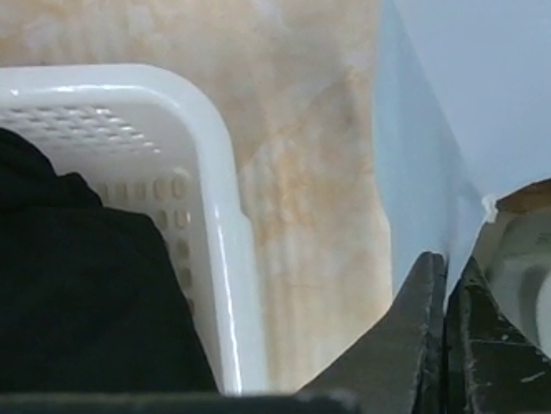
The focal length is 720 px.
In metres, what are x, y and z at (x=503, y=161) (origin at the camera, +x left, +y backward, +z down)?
(-0.041, -0.125, -0.008)

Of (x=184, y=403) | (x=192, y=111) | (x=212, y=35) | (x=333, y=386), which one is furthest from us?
(x=212, y=35)

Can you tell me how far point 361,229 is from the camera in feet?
1.267

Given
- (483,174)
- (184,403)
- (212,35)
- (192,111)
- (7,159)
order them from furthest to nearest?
(212,35), (7,159), (192,111), (483,174), (184,403)

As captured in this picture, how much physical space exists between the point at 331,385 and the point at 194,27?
1.087 feet

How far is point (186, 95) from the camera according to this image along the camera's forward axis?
288mm

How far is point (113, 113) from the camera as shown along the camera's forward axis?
12.32 inches

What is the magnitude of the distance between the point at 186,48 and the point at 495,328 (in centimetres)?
32.0

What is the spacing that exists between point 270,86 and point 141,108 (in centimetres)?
10.3

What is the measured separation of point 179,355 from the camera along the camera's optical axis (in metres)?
0.359

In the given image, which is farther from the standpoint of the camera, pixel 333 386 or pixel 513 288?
pixel 513 288

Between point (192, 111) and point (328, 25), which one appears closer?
point (192, 111)

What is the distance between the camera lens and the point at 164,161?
0.387 meters

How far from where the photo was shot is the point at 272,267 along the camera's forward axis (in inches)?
15.57

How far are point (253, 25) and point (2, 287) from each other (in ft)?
0.569

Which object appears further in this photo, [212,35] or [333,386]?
[212,35]

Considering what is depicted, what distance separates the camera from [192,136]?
289 millimetres

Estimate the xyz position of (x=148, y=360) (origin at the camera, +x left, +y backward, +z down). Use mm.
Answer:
(55, -351, 70)

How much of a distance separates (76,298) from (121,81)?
95 millimetres

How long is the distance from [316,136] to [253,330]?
12.9cm

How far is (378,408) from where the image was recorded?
7.4 cm

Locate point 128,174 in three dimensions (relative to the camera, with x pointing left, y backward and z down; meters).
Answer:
(0.072, -0.394, -0.017)

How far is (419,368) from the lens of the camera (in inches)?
3.39
